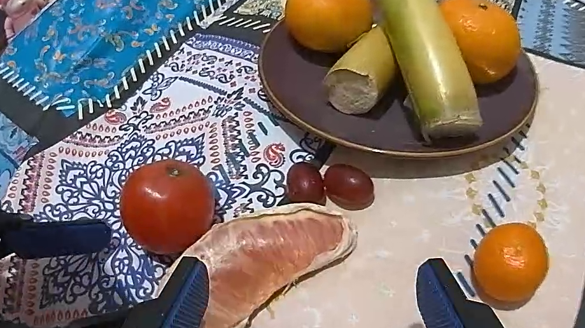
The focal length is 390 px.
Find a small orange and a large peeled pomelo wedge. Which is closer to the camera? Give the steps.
Small orange: pixel (486, 31), depth ~ 21.7 cm
Large peeled pomelo wedge: pixel (252, 255), depth ~ 17.0 cm
Comparison: 17.0 < 21.7
Answer: large peeled pomelo wedge
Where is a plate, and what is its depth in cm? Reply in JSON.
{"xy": [291, 71], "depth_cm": 26.2}
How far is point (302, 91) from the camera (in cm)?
25.0
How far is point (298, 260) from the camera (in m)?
0.174
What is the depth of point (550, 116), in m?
0.230
